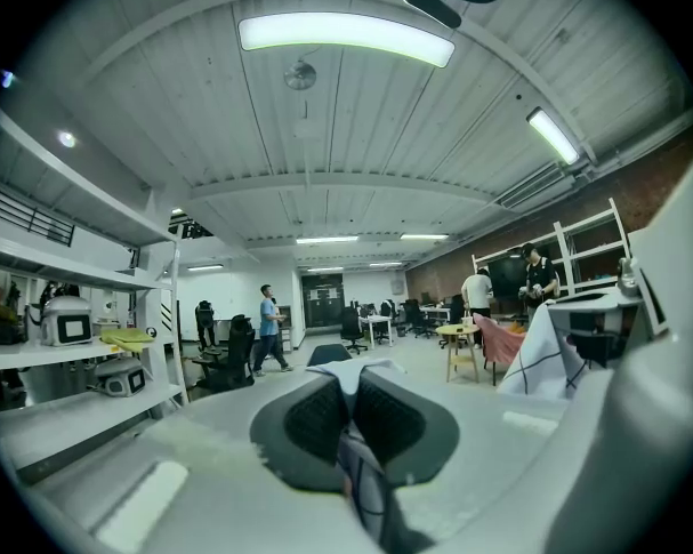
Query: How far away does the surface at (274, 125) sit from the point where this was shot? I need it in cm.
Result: About 125.0 cm
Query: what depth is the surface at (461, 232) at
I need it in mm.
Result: About 4244 mm
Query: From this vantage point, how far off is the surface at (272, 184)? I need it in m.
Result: About 1.874 m
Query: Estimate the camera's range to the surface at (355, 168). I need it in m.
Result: About 1.992 m
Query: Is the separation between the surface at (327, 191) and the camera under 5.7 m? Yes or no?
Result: Yes
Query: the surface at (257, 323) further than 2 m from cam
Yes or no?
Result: Yes
